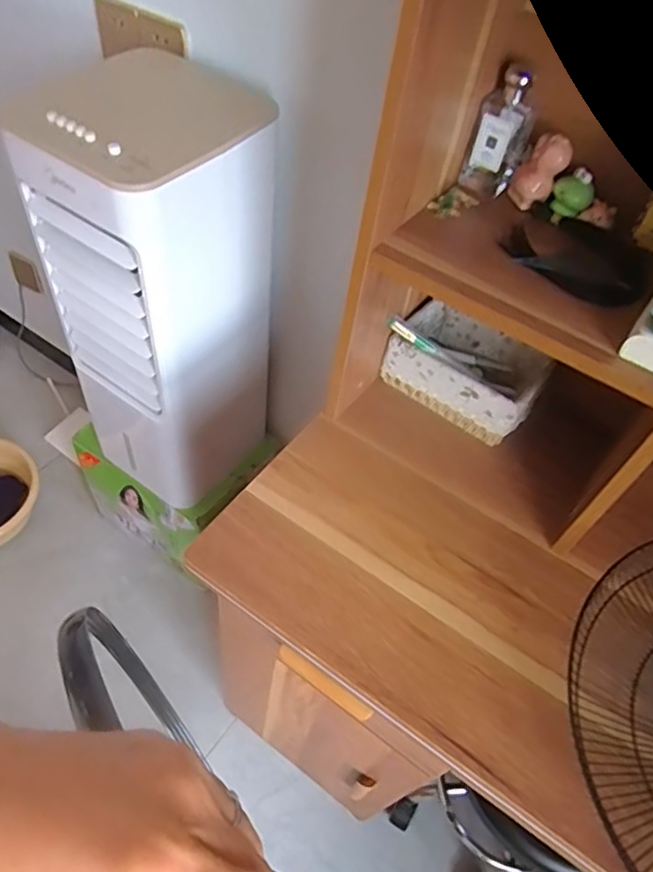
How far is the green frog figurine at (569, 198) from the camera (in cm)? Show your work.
Endpoints: (575, 169), (575, 218)
Actual span ≈ 5.0 cm
Apparent span = 218 - 169 = 49 px
Focal length ≈ 610 px
Depth = focal length · actual span / apparent span = 610 · 5.0 / 49 = 62.2 cm
